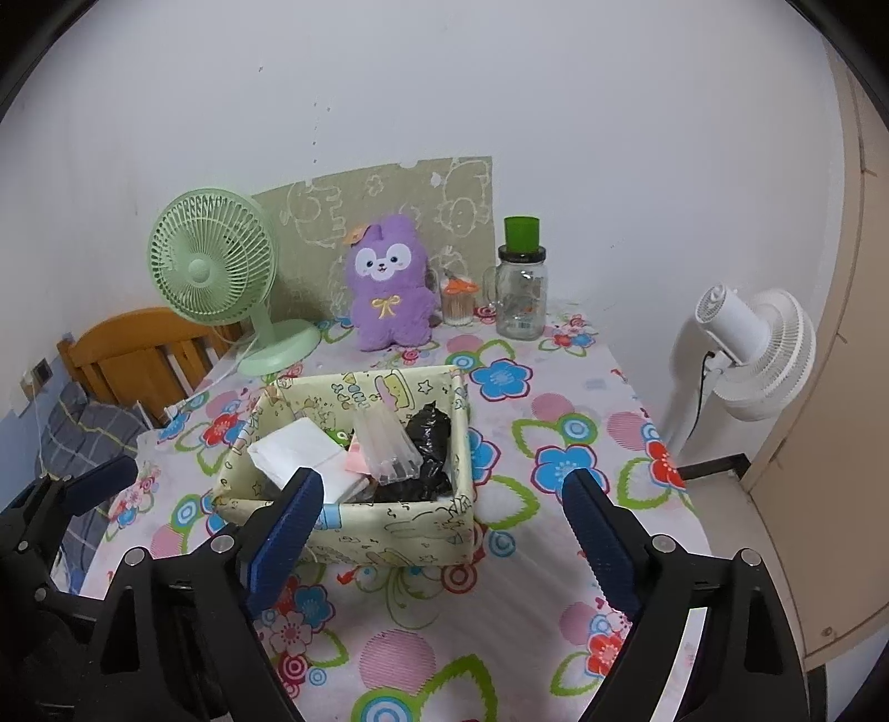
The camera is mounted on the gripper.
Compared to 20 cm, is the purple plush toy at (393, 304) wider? No
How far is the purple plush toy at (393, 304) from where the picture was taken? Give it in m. 0.503 m
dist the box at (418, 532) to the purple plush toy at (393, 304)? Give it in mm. 368 mm
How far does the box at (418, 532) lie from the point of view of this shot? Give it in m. 0.210 m
